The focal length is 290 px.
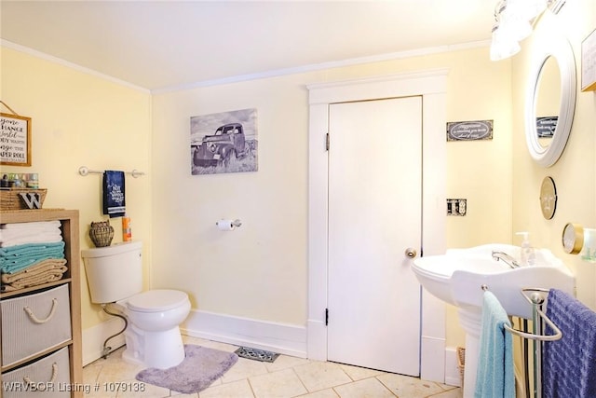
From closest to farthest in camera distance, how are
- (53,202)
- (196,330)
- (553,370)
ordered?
(553,370)
(53,202)
(196,330)

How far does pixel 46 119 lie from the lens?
78.7 inches

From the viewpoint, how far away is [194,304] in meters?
2.61

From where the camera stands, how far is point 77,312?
1.72m

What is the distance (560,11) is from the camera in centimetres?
121

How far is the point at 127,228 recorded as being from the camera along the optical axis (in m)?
2.47

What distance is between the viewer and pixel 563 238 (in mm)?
1005

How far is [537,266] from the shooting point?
1.15 m

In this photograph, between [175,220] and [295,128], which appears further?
[175,220]

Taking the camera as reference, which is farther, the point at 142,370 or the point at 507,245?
the point at 142,370

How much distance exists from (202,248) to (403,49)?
220cm

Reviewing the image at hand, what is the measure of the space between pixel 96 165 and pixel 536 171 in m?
2.92

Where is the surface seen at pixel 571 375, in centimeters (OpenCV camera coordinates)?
(78, 50, 84)

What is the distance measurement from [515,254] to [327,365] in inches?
56.4

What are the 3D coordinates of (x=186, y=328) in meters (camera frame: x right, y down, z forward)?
(-1.00, 1.16, 2.61)

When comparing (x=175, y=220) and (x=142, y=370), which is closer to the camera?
(x=142, y=370)

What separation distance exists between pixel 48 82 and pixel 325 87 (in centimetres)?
193

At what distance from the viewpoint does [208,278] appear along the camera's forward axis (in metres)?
2.55

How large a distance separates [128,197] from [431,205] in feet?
8.05

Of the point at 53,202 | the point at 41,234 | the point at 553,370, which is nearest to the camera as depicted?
the point at 553,370

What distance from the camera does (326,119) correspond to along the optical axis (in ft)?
7.04

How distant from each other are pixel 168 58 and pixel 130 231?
1.46m

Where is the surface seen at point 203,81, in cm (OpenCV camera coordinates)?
(-82, -101, 252)
